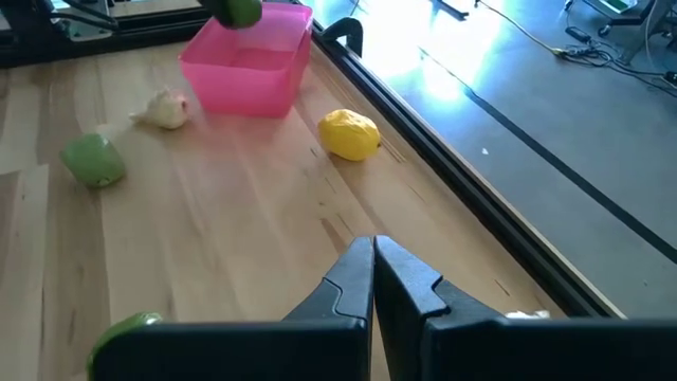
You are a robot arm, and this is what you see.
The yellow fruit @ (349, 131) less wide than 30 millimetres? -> No.
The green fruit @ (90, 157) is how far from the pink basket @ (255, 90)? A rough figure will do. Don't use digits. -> One hundred seventy-three millimetres.
